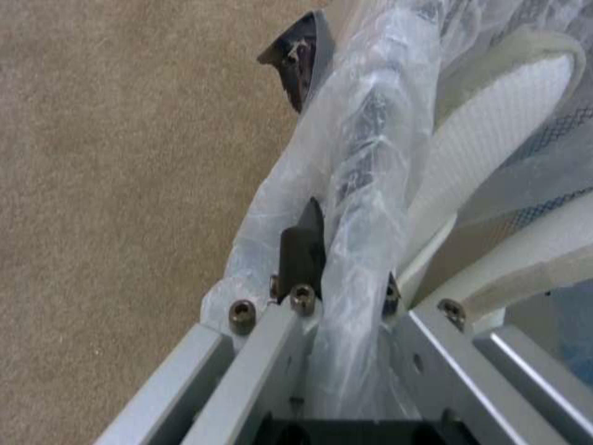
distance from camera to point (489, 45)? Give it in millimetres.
143 millimetres

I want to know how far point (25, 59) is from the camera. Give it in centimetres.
37.7 centimetres

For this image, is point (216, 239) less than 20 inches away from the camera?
yes

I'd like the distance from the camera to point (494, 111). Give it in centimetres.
13.6 centimetres

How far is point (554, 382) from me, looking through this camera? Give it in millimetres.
68 millimetres

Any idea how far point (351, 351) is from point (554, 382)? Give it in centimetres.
5.0 centimetres

